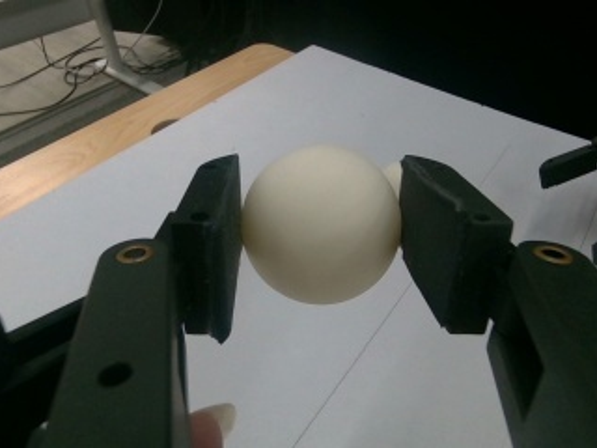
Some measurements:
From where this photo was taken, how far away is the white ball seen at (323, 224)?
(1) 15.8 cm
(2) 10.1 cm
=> 2
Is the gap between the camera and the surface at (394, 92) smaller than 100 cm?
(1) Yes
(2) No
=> 1
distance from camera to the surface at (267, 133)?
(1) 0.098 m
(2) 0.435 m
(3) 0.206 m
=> 2
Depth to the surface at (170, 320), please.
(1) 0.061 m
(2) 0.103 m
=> 1
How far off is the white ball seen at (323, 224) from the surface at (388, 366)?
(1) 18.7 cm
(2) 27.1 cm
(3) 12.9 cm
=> 1
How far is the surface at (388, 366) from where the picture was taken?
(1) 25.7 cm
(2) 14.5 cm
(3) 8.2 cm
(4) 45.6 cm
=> 1
